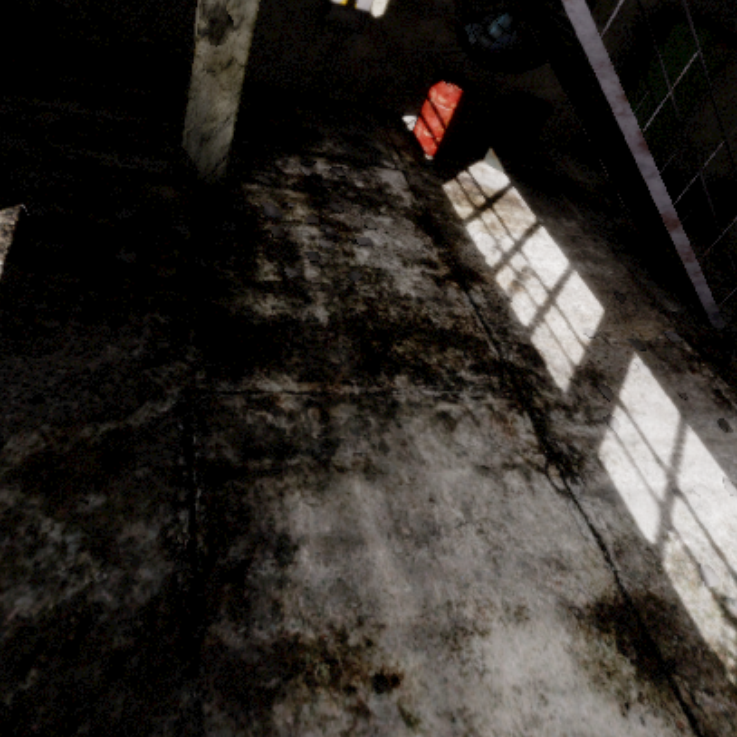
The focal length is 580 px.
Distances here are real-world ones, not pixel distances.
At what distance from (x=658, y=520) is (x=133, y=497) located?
3.90 meters

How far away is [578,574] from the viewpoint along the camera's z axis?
13.9 ft

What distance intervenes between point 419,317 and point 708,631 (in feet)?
10.3

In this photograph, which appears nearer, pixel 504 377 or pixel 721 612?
pixel 721 612

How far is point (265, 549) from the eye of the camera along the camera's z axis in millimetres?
3576

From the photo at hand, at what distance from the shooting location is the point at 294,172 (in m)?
6.53

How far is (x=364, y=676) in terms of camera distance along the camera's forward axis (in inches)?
131

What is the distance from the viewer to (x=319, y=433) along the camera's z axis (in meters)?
4.25

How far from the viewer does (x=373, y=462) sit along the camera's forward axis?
167 inches

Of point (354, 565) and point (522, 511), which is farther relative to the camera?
point (522, 511)

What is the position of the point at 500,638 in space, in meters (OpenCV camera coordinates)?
(0.78, 1.58, 3.74)

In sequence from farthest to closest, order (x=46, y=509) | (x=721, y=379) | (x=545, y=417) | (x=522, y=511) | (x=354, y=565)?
1. (x=721, y=379)
2. (x=545, y=417)
3. (x=522, y=511)
4. (x=354, y=565)
5. (x=46, y=509)

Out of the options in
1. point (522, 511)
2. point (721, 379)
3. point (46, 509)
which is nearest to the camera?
point (46, 509)

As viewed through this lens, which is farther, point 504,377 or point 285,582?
point 504,377

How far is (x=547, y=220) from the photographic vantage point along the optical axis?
7833mm

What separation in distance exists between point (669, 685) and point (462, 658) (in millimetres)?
1381

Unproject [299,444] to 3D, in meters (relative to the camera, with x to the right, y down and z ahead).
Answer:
(-0.49, 0.51, 4.13)

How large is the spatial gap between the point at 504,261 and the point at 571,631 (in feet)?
13.2

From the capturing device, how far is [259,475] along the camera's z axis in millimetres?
3874

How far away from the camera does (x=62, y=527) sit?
325cm

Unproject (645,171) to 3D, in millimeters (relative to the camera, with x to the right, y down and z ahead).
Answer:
(2421, -1748, 5010)

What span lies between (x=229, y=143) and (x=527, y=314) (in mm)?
3523

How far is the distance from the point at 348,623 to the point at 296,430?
1.30 meters
